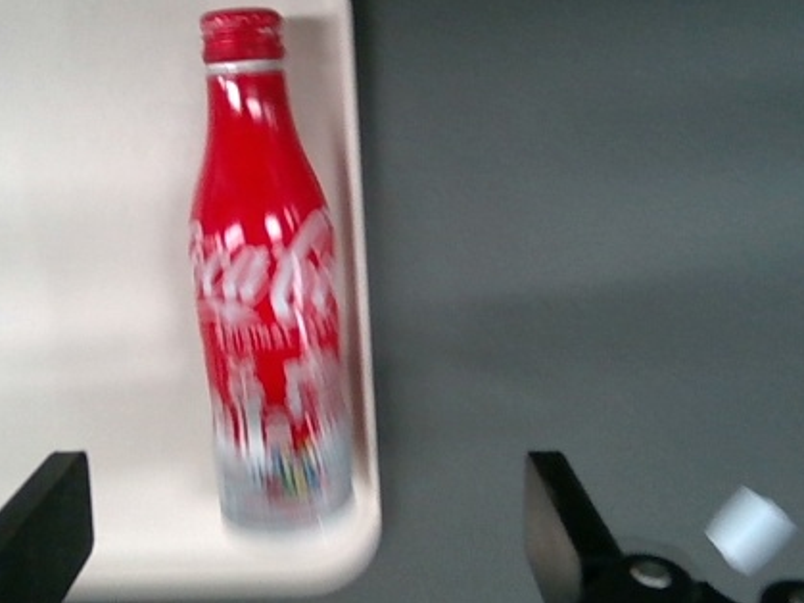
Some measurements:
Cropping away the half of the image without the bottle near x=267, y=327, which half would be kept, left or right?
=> left
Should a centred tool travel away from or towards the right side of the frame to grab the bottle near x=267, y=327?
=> away from
